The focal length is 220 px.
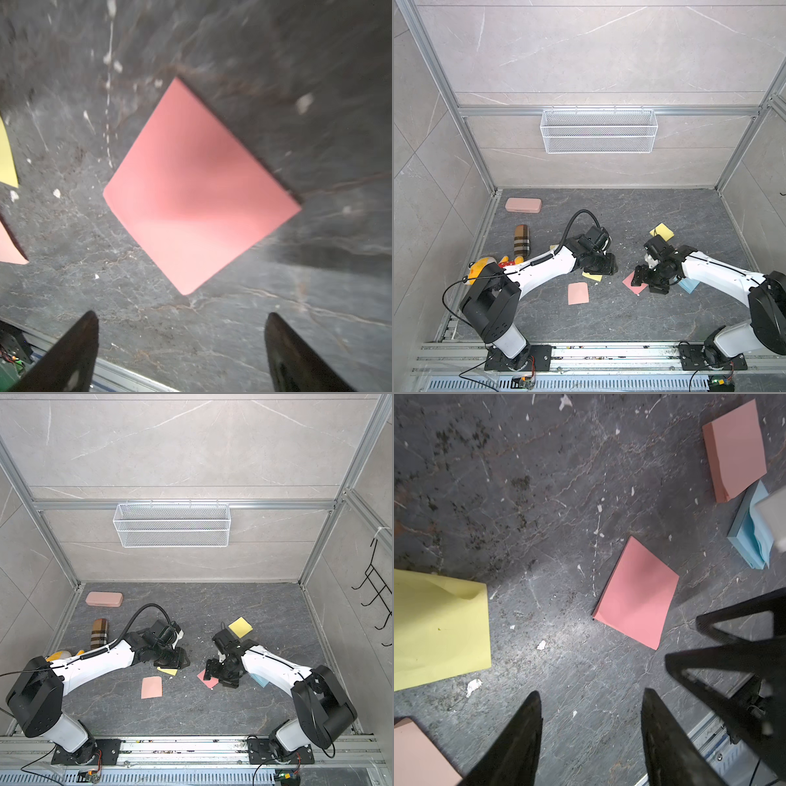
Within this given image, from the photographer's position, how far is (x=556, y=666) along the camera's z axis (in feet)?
0.59

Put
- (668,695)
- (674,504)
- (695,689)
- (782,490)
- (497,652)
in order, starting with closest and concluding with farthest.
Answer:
(782,490), (695,689), (497,652), (674,504), (668,695)

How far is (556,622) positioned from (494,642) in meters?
0.05

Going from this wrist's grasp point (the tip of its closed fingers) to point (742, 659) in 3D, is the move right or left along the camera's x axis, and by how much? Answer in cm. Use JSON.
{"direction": "right", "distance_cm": 7.4}

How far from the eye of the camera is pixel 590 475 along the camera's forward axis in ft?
0.55

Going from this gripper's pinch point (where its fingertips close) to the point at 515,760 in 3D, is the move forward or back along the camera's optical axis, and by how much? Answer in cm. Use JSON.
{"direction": "back", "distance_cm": 3.2}

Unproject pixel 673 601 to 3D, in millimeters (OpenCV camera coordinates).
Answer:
(88, 11, 233)

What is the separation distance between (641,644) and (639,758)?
12.6 cm

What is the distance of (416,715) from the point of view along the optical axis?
140 millimetres

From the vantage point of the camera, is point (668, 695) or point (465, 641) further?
point (668, 695)

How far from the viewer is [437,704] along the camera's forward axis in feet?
0.48

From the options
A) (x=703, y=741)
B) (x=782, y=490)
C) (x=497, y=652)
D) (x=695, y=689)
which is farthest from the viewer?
(x=703, y=741)

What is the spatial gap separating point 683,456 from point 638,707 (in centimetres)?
24.0

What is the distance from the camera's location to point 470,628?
0.14 m

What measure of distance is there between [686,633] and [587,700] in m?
0.13

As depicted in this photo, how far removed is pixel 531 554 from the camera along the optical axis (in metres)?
0.16

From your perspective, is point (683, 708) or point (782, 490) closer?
point (782, 490)

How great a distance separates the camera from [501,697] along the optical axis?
163 mm

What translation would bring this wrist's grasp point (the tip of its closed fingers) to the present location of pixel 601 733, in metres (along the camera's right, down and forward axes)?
(0.011, 0.081, 0.118)

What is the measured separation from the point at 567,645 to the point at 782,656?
13.4 cm

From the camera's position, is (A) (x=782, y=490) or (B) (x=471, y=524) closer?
(A) (x=782, y=490)

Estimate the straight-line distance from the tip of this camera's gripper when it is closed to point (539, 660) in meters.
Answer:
0.09

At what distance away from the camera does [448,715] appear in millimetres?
149

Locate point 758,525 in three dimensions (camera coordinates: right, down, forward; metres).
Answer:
(0.206, -0.074, 0.265)

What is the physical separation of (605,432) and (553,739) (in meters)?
0.24

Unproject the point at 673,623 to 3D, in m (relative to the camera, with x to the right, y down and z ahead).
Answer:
(0.091, 0.034, 0.239)

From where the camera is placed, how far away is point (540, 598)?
0.16 metres
